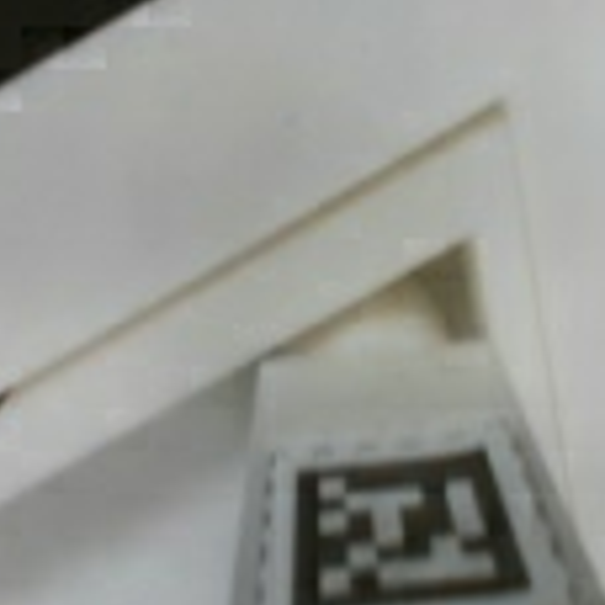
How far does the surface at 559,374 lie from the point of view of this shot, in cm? 10.9 cm
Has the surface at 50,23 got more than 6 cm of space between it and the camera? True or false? true
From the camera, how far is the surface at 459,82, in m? 0.105 m
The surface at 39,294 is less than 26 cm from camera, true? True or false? true
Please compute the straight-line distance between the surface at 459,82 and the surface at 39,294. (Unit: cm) 5.5 cm
